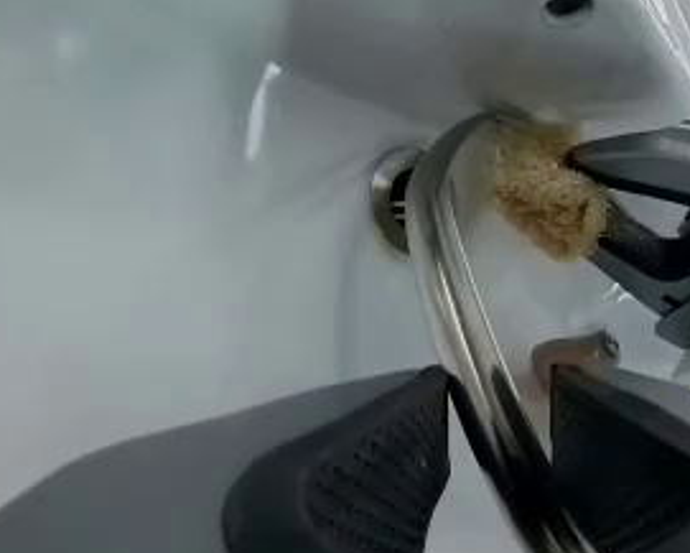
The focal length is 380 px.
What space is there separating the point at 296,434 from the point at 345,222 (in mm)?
111

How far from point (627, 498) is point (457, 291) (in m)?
0.070

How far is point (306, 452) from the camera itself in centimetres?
8.3

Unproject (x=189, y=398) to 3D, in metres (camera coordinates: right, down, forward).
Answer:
(-0.058, 0.045, 0.152)

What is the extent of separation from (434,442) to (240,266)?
0.316ft

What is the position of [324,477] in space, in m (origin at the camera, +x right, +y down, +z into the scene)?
(-0.006, 0.040, 0.080)

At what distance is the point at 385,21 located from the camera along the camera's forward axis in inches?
5.39

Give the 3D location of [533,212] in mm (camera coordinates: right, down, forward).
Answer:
(82, -26, 156)

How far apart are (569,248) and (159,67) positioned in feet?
0.605

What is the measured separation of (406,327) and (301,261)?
2.56 inches

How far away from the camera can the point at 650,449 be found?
6.3 cm

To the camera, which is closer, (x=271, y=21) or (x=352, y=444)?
(x=352, y=444)

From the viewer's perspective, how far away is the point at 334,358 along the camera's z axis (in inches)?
7.20

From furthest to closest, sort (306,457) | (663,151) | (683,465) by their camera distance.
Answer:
(663,151) → (306,457) → (683,465)

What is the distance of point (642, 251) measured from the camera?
0.556ft

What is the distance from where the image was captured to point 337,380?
183 mm

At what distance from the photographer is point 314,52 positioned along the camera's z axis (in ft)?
0.511

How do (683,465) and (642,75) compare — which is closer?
(683,465)

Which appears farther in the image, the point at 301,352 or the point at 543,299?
the point at 543,299

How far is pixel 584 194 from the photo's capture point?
0.142 metres

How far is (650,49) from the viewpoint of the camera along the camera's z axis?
132 mm

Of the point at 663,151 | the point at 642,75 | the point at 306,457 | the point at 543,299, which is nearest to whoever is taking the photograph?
the point at 306,457

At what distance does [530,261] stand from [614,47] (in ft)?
0.517
